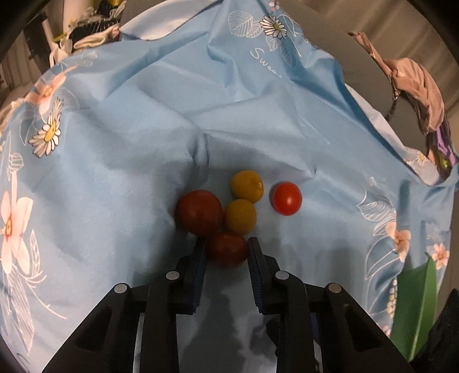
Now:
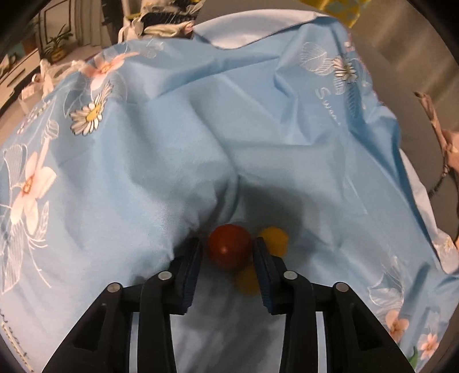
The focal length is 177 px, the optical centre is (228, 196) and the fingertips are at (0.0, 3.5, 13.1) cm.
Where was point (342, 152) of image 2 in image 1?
[290, 96]
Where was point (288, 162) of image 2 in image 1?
[244, 114]
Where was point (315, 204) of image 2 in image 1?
[280, 143]
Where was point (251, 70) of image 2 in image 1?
[185, 49]
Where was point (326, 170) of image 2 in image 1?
[280, 113]
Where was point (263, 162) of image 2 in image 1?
[221, 119]
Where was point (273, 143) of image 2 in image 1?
[225, 103]
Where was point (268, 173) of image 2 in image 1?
[230, 126]
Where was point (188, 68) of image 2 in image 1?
[127, 64]
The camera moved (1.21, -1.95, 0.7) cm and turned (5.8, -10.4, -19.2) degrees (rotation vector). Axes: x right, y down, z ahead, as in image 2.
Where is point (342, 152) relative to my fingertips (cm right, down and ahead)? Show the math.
Match in image 1: (290, 96)
Lens distortion: too large to triangulate
Estimated depth ≈ 21.4 cm
Right of the camera ≈ 16.7 cm
Down from the camera ≈ -6.4 cm
Offset = (right, down, depth) − fingertips = (16.7, -6.4, 21.4) − (0.0, 3.5, 13.1) = (16.7, -9.9, 8.3) cm
Between the fingers? no
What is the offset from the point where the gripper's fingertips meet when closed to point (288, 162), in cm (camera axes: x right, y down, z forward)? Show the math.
Match in image 1: (244, 114)
Lens distortion: too large to triangulate
Estimated depth ≈ 15.3 cm
Right of the camera ≈ 5.5 cm
Down from the camera ≈ -3.1 cm
Offset = (right, down, depth) − fingertips = (5.5, -3.1, 15.3) − (0.0, 3.5, 13.1) = (5.5, -6.6, 2.2) cm
Between the fingers? no
